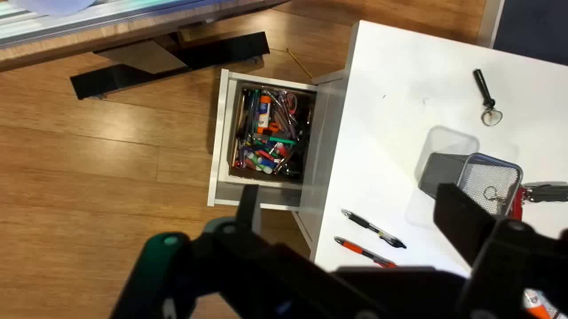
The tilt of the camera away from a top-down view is 13 degrees.
